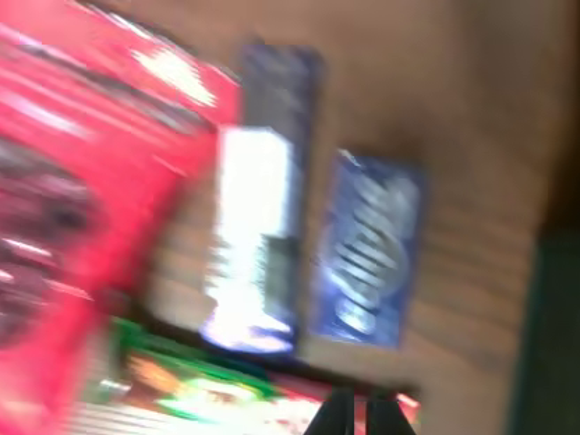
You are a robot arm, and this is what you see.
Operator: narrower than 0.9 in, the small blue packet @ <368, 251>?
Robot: No.
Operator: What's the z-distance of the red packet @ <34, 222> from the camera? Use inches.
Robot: 6.3 in.
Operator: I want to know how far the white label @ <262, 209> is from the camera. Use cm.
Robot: 18.7 cm.
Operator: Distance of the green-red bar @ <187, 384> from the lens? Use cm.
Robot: 18.8 cm.
